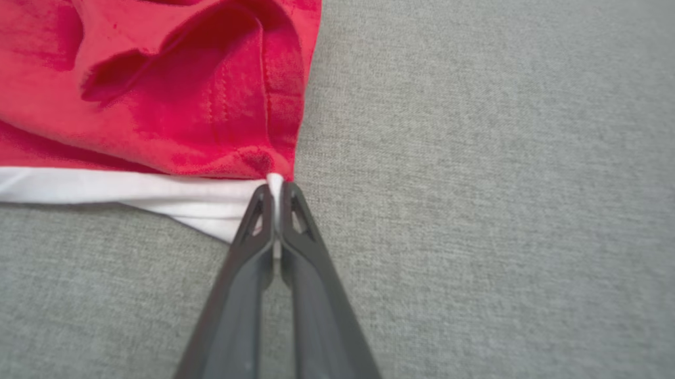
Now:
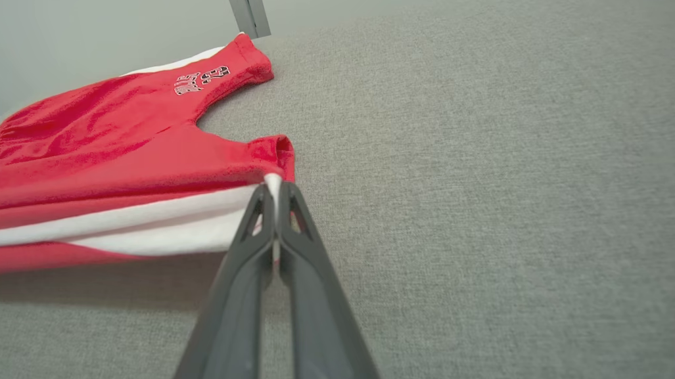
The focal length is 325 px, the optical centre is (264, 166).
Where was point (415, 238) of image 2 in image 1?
[383, 341]
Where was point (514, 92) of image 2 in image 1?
[552, 108]
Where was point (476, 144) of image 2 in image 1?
[496, 182]
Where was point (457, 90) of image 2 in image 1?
[477, 83]
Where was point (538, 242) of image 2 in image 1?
out of view
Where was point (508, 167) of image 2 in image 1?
[537, 234]
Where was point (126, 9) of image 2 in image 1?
out of view
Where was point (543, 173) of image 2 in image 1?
[585, 257]
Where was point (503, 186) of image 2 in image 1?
[529, 267]
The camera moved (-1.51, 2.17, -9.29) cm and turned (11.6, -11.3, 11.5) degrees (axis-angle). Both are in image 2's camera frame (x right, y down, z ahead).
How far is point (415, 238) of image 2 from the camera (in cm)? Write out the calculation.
Match in image 1: (383, 341)
Lens distortion: small
Without the rotation = (383, 341) rotated by (-11.6, 11.3, -11.5) degrees = (539, 423)
Disparity in y = 423 - 238 = 185 px
Pixels from centre = 423 - 166 = 257 px
Depth = (focal length * move down - pixels from centre * move ahead) / disparity = (325 * 2.17 - 257 * (-9.29)) / 185 = (705.25 - (-2387.53)) / 185 = 3092.78 / 185 = 16.7 cm
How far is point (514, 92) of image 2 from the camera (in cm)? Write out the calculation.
Match in image 1: (552, 108)
Lens distortion: too large to triangulate
Estimated depth ≈ 21.6 cm
